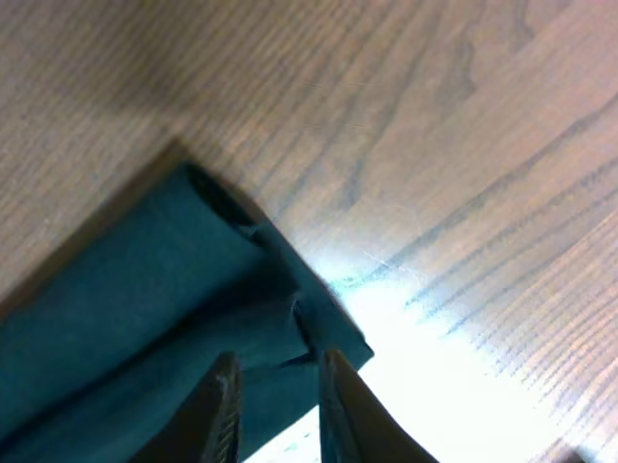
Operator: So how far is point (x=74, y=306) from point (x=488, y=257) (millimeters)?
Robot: Approx. 203 millimeters
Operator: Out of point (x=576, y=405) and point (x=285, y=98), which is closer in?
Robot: Point (x=285, y=98)
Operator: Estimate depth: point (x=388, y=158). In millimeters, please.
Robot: Approx. 199 millimeters
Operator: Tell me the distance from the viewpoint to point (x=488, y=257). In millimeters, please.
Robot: Approx. 218 millimeters
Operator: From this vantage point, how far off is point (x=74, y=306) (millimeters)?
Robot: Approx. 187 millimeters
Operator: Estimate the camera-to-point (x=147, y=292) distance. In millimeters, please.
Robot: Approx. 191 millimeters
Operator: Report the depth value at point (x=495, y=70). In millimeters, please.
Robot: Approx. 199 millimeters
